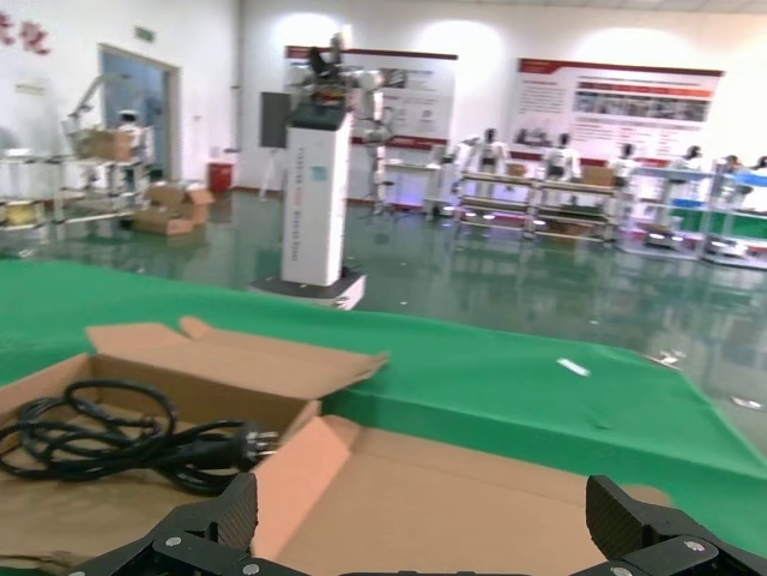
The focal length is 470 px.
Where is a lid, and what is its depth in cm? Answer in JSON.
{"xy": [276, 366], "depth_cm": 57.1}
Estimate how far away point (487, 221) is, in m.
5.815
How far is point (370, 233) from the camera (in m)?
5.157
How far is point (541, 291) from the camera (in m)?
3.728
